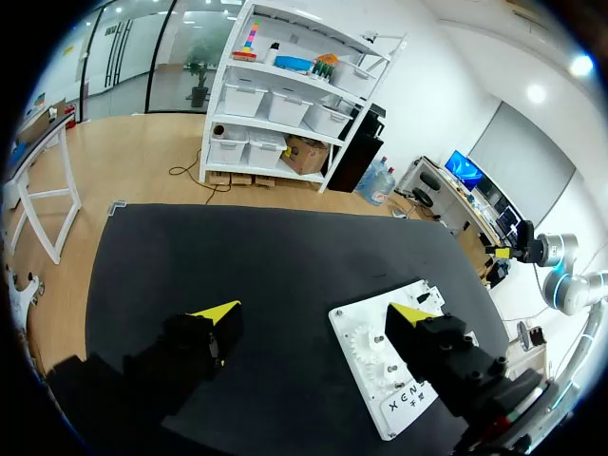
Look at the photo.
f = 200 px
> How much distance separates the camera from the surface at x=351, y=147?
About 166 cm.
> Distance of the surface at x=355, y=129 relative to the surface at x=188, y=277?
About 162 cm.
> Distance between the surface at x=351, y=147 and the surface at x=269, y=66 please
About 101 cm.
